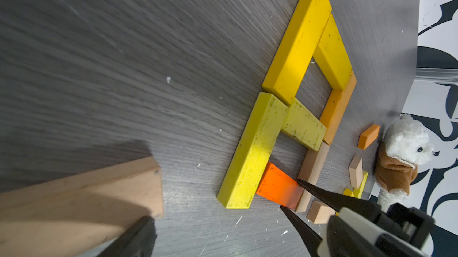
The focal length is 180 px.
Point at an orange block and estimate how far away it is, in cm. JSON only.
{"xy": [278, 188], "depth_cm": 17.3}
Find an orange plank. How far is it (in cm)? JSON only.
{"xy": [339, 98], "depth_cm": 22.2}
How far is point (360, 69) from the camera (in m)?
0.28
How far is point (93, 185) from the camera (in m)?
0.07
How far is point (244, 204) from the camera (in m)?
0.15
